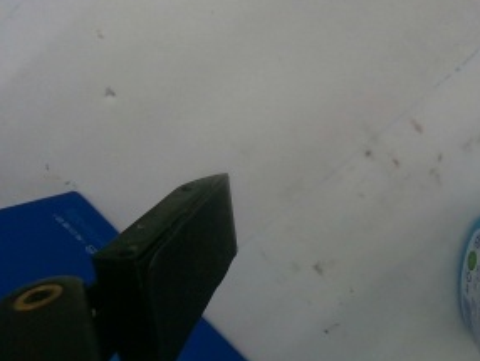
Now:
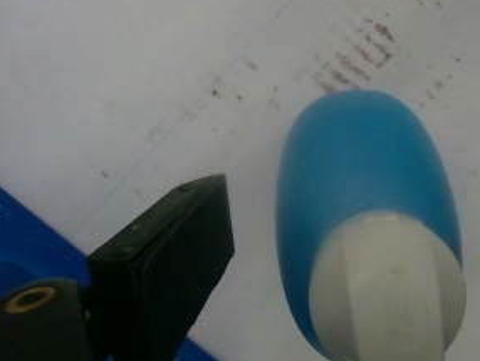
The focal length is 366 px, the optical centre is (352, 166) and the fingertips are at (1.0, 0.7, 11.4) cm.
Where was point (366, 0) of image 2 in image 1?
out of view
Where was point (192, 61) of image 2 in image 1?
[347, 113]
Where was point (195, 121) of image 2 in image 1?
[341, 183]
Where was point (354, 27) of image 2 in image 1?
out of view
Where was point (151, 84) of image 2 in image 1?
[297, 135]
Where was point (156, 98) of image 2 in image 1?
[300, 151]
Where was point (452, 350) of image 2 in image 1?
out of view
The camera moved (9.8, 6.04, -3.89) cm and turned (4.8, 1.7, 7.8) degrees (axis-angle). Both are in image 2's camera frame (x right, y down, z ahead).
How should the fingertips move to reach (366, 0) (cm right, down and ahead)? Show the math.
Same point in image 1: out of view, so can't triangulate
Estimated depth ~ 25.5 cm
Right of the camera = (x - centre x) * depth / focal length = (366 - 352) * 25.5 / 366 = 1.0 cm
Down from the camera = (y - centre y) * depth / focal length = (0 - 166) * 25.5 / 366 = -11.6 cm
Offset = (right, down, depth) - fingertips = (1.0, -11.6, 25.5) - (1.0, 0.7, 11.4) = (0.0, -12.3, 14.1) cm
Would the fingertips close on that exact spot? no
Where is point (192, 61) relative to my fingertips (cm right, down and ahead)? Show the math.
Same point in image 1: (347, 113)
Lens distortion: small
Corrected for the turn = (347, 113) rotated by (-4.8, -1.7, -7.8) degrees = (331, 146)
Shift in x = 331 - 192 = 139 px
Pixels from centre = 331 - 352 = -21 px
Depth = (focal length * move right - pixels from centre * move ahead) / shift = (366 * 9.8 - (-21) * (-3.89)) / 139 = (3586.8 - 81.69) / 139 = 3505.11 / 139 = 25.2 cm
Right of the camera ~ -11.2 cm
Down from the camera ~ -7.4 cm
Offset = (right, down, depth) - fingertips = (-11.2, -7.4, 25.2) - (1.0, 0.7, 11.4) = (-12.2, -8.1, 13.8) cm
Would the fingertips close on that exact spot? no
